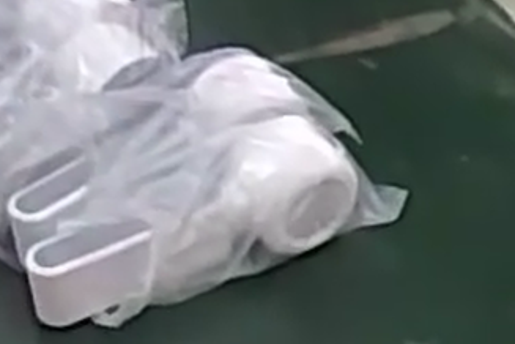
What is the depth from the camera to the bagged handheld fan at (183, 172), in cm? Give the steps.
Opposite edges: (13, 243), (345, 117)
Actual size across the view ≈ 17.7 cm
Size in the image = √((345 - 13)² + (243 - 117)²) = 355 px
Focal length ≈ 1240 px
Distance = focal length · actual size / size in the image = 1240 · 17.7 / 355 = 61.8 cm
